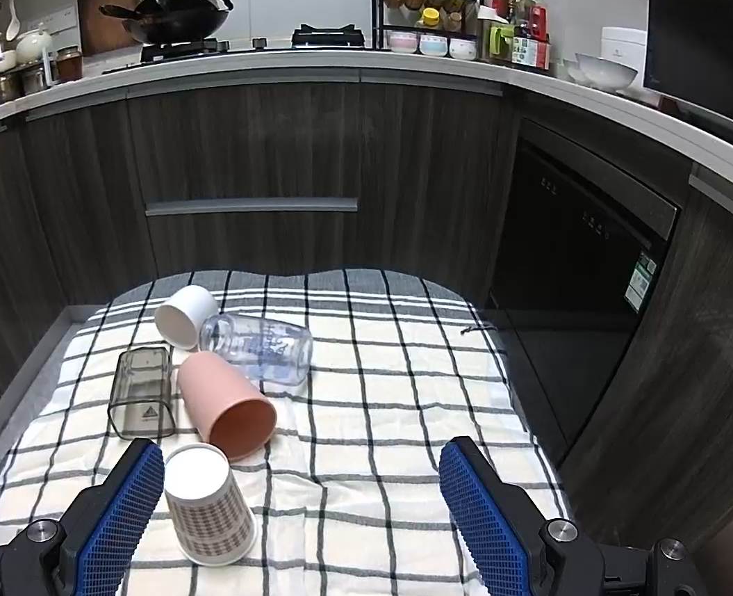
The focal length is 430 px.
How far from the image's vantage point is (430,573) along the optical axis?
301 millimetres

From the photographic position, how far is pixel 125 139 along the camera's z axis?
95.8cm

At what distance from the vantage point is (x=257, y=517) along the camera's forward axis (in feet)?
1.09

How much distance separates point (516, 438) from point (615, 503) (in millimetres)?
346

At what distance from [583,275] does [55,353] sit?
150.5 cm

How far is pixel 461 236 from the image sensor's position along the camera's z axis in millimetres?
1194

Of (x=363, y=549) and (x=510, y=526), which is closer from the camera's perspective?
(x=510, y=526)

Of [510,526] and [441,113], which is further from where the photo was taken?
[441,113]

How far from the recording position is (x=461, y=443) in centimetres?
10.7

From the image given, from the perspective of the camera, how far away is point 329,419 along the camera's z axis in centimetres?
44.5

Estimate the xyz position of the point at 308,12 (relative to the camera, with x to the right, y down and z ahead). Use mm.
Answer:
(-164, -1032, 1292)

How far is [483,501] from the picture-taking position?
0.284ft

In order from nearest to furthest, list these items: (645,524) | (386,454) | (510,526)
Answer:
(510,526) → (386,454) → (645,524)

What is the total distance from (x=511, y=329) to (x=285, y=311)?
0.71 m

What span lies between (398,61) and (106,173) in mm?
828

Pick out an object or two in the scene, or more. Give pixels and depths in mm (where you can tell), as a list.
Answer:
- smoky square cup [142, 384]: 425 mm
- white cup [184, 315]: 485 mm
- plaid cloth [365, 478]: 375 mm
- clear glass jar [260, 350]
- spice rack [427, 2]: 1177 mm
- checked paper cup [210, 506]: 258 mm

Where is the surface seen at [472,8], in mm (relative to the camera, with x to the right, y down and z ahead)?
(390, -958, 1164)

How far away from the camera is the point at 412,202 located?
3.725 feet
